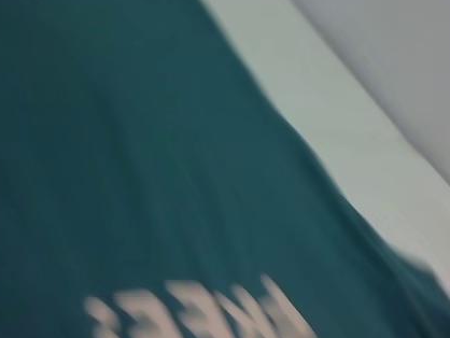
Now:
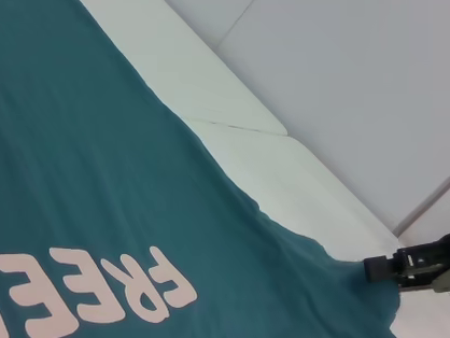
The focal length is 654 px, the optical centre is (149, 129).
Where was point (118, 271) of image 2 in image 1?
[235, 308]
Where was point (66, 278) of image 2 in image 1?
[185, 317]
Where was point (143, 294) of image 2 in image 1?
[259, 333]
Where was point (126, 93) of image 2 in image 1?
[244, 104]
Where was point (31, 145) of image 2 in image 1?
[153, 169]
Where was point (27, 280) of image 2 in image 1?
[148, 320]
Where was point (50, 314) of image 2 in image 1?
out of view
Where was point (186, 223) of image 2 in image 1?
[303, 253]
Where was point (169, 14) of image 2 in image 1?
[288, 9]
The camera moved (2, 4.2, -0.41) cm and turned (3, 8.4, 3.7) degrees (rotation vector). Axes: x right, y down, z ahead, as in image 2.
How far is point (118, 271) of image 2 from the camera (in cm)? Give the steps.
In image 1: (235, 308)
Lens distortion: small
Corrected for the turn = (235, 308) rotated by (-3, -8.4, -3.7) degrees = (152, 341)
Disparity in y = 341 - 271 = 70 px
Pixels from centre = 341 - 129 = 212 px
Depth = (focal length * move down - pixels from centre * move ahead) / disparity = (654 * 4.2 - 212 * (-0.41)) / 70 = (2746.8 - (-86.92)) / 70 = 2833.72 / 70 = 40.5 cm
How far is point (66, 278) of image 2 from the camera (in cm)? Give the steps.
In image 1: (185, 317)
Lens distortion: small
Corrected for the turn = (185, 317) rotated by (-3, -8.4, -3.7) degrees = (102, 355)
Disparity in y = 355 - 278 = 77 px
Pixels from centre = 355 - 129 = 226 px
Depth = (focal length * move down - pixels from centre * move ahead) / disparity = (654 * 4.2 - 226 * (-0.41)) / 77 = (2746.8 - (-92.66)) / 77 = 2839.46 / 77 = 36.9 cm
